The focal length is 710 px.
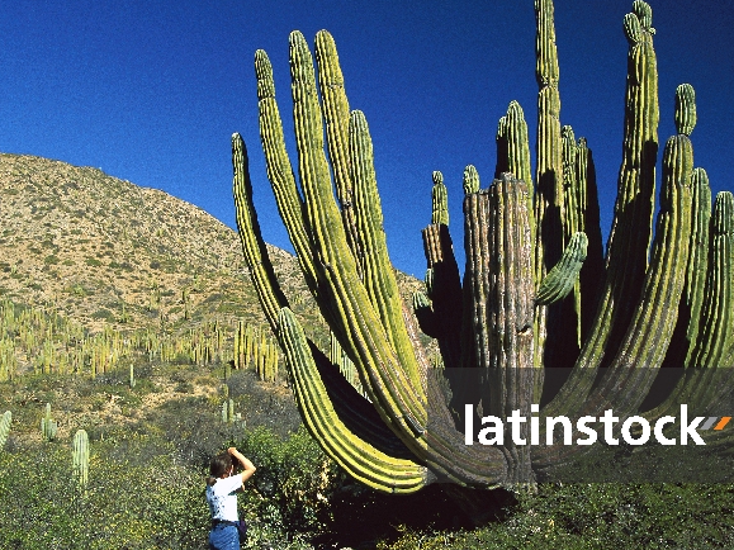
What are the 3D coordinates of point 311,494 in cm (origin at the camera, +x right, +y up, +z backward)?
(-64, -252, -813)

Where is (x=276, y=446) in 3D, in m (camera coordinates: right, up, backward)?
(-1.09, -2.09, -8.63)

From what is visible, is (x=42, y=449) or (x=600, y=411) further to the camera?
(x=42, y=449)

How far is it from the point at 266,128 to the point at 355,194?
4.32ft

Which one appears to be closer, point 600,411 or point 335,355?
point 600,411

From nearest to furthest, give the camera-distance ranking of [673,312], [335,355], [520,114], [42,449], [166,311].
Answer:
1. [673,312]
2. [520,114]
3. [42,449]
4. [335,355]
5. [166,311]

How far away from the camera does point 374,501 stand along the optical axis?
7.99 m

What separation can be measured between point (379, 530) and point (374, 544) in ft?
1.21

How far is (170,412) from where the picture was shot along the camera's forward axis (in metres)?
20.7

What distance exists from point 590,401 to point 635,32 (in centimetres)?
330

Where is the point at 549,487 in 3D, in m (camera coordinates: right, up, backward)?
(1.63, -1.90, -6.33)

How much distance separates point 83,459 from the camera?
32.9 feet

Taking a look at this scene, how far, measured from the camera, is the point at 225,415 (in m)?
17.3

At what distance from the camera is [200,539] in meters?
7.07

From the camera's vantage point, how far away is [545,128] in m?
7.25

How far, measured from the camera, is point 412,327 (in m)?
6.87

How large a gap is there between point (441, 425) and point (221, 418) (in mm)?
12693

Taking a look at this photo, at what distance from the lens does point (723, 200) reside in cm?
600

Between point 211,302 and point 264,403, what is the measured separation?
1746 centimetres

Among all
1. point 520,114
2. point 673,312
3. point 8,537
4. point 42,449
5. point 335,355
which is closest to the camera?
point 8,537

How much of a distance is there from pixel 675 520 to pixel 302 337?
3.49m

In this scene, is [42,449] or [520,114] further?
[42,449]

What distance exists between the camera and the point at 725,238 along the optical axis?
5.88 metres
